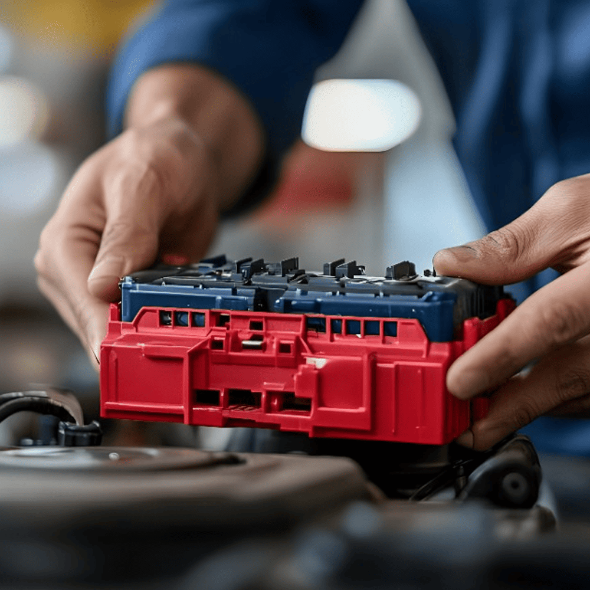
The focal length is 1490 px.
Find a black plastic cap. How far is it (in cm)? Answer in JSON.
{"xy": [79, 435], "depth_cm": 78.5}
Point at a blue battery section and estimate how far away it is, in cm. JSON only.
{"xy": [311, 294], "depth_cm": 75.6}
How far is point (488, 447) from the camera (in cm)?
77.5
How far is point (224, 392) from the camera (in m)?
0.77
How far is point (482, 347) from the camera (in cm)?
75.0
